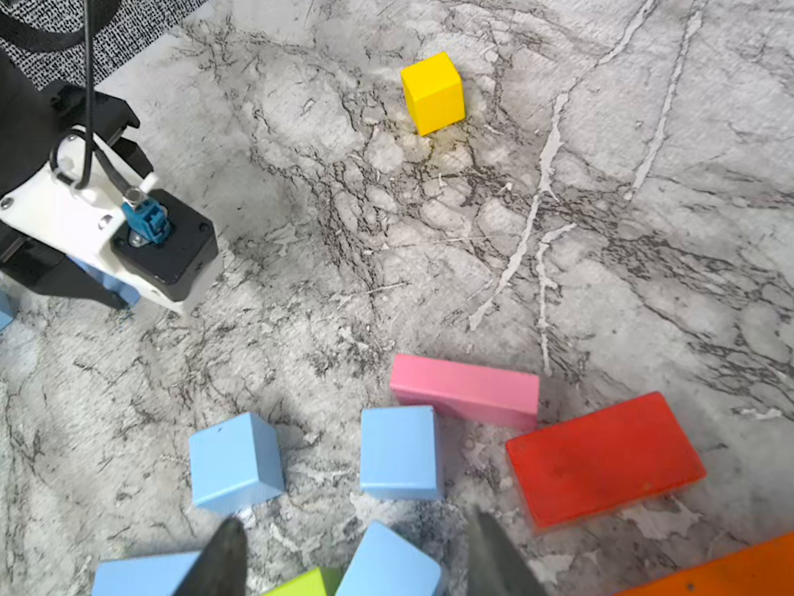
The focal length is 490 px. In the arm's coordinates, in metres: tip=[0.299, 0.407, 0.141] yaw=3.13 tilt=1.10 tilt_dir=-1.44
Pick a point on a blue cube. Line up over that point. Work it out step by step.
Blue cube: at (391, 586)
Going straight down, the gripper lands at: (431, 590)
Gap right in the image ≈ -0.014 m
Gap up in the image ≈ 0.002 m
Image right, in the arm's axes = (cos(yaw), sin(yaw)) = (cos(3.13), sin(3.13)) = (-1.000, 0.012)
Image up, in the arm's axes = (-sin(yaw), cos(yaw)) = (-0.012, -1.000)
Move = gap right × image right + gap up × image up = -0.014 × (-1.000, 0.012) + 0.002 × (-0.012, -1.000) = (0.014, -0.002) m
New position = tip + move = (0.299, 0.407) + (0.014, -0.002) = (0.313, 0.405) m
Distance to move = √(0.014² + (-0.002)²) = 0.014 m
Already lined up (within 0.02 m)? 0.014 < 0.02, so yes
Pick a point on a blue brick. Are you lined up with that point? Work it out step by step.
Blue brick: at (401, 473)
Going straight down, the gripper lands at: (431, 590)
Gap right in the image ≈ -0.008 m
Gap up in the image ≈ 0.037 m
Image right, in the arm's axes = (cos(yaw), sin(yaw)) = (cos(3.13), sin(3.13)) = (-1.000, 0.012)
Image up, in the arm's axes = (-sin(yaw), cos(yaw)) = (-0.012, -1.000)
Move = gap right × image right + gap up × image up = -0.008 × (-1.000, 0.012) + 0.037 × (-0.012, -1.000) = (0.008, -0.037) m
New position = tip + move = (0.299, 0.407) + (0.008, -0.037) = (0.307, 0.370) m
Distance to move = √(0.008² + (-0.037)²) = 0.038 m
Lined up (within 0.02 m)? 0.038 ≥ 0.02, so no
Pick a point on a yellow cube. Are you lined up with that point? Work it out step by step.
Yellow cube: at (430, 78)
Going straight down, the gripper lands at: (431, 590)
Gap right in the image ≈ 0.021 m
Gap up in the image ≈ 0.253 m
Image right, in the arm's axes = (cos(yaw), sin(yaw)) = (cos(3.13), sin(3.13)) = (-1.000, 0.012)
Image up, in the arm's axes = (-sin(yaw), cos(yaw)) = (-0.012, -1.000)
Move = gap right × image right + gap up × image up = 0.021 × (-1.000, 0.012) + 0.253 × (-0.012, -1.000) = (-0.024, -0.253) m
New position = tip + move = (0.299, 0.407) + (-0.024, -0.253) = (0.275, 0.154) m
Distance to move = √((-0.024)² + (-0.253)²) = 0.254 m
Lined up (within 0.02 m)? 0.254 ≥ 0.02, so no
